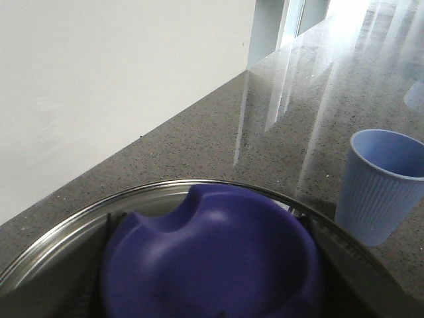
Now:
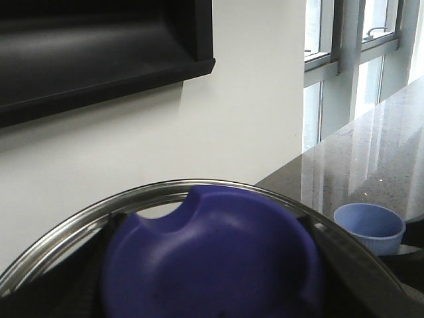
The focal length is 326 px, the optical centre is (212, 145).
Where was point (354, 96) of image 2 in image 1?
[283, 21]
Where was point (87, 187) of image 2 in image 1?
out of view
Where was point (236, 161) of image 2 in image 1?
[177, 67]
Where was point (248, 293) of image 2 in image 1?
moved
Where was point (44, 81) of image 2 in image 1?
out of view
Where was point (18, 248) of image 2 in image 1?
out of view
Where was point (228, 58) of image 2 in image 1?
out of view
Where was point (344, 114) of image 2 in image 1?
[271, 41]
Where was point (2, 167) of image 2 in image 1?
out of view
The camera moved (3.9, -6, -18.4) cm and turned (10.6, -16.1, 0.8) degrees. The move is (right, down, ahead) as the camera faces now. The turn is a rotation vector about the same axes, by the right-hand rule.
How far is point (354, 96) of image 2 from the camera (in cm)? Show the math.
Same point in image 1: (283, 21)
Lens distortion: small
With the camera's turn undone = (283, 21) rotated by (-10.6, 16.1, -0.8) degrees = (380, 76)
Shift in x = 380 - 354 = 26 px
Pixels from centre = 380 - 212 = 168 px
Depth = (focal length * move right - pixels from centre * move ahead) / shift = (326 * 3.9 - 168 * (-18.4)) / 26 = (1271.4 - (-3091.2)) / 26 = 4362.6 / 26 = 167.8 cm
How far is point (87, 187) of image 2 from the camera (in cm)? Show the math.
Same point in image 1: out of view, so can't triangulate
Estimated depth: about 46.4 cm
